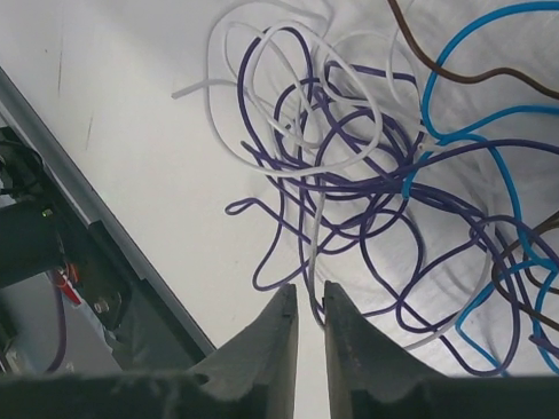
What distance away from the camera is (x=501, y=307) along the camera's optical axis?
0.505ft

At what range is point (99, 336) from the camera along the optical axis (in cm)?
44.5

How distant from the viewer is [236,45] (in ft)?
0.666

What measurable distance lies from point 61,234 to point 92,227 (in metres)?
0.039

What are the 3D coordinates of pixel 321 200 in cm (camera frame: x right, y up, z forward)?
(1.8, 0.3, 19.1)

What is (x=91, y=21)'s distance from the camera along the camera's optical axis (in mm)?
277

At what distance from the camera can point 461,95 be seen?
142 millimetres

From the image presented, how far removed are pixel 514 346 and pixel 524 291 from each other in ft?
0.075

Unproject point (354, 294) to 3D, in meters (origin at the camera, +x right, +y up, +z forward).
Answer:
(0.034, -0.039, 0.201)

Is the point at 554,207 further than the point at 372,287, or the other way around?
the point at 372,287

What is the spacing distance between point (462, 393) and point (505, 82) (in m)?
0.126

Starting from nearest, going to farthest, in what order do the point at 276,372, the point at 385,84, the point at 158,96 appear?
the point at 276,372 < the point at 385,84 < the point at 158,96

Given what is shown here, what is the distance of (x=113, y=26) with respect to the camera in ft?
0.862

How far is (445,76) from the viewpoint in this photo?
0.140 metres

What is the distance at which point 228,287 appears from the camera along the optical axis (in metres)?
0.270

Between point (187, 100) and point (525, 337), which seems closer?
point (525, 337)

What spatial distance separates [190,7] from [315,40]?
77 mm

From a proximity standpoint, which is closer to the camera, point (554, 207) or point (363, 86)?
point (554, 207)

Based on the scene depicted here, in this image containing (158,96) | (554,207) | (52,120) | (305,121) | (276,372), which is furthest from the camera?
(52,120)

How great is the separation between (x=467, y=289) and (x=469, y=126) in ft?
0.198

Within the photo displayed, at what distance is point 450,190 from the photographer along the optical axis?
0.154m

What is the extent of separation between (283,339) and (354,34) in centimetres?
11.6

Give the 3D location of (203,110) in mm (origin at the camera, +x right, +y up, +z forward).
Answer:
(-38, 50, 233)
